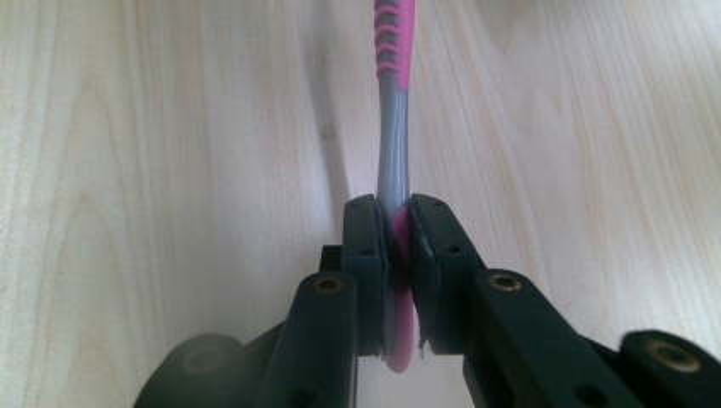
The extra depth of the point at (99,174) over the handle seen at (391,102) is 3.5 cm.
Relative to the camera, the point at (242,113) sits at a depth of 13.4 cm.
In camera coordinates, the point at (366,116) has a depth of 14.6 cm.
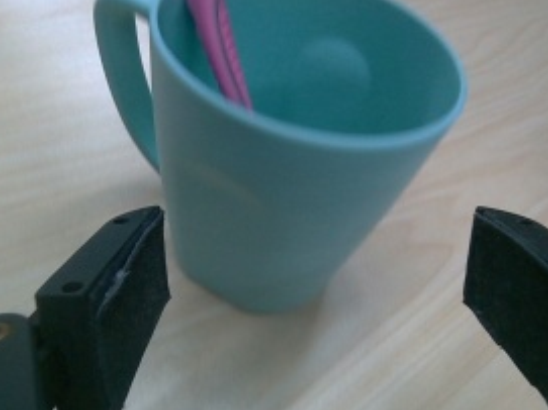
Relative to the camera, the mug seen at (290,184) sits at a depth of 10.8 cm.
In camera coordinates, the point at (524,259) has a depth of 7.9 cm.
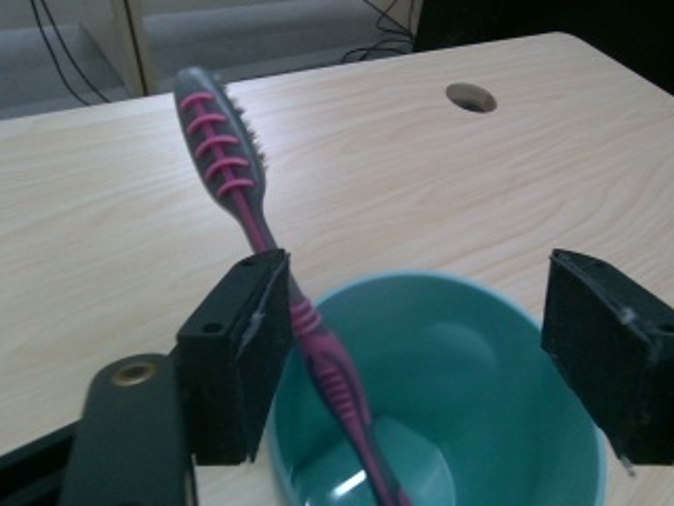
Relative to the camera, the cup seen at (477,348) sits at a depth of 15.4 cm.
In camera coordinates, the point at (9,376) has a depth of 21.1 cm.
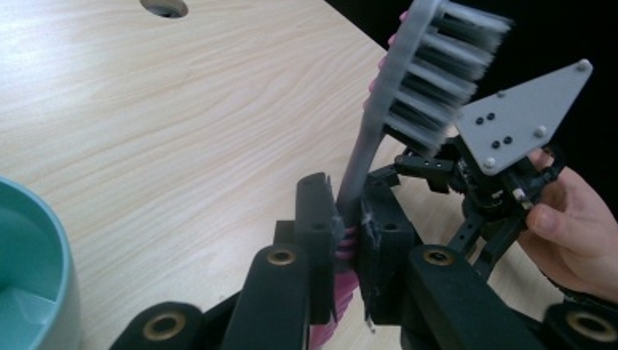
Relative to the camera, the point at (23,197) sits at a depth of 12.2 cm.
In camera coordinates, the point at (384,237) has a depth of 7.6 cm.
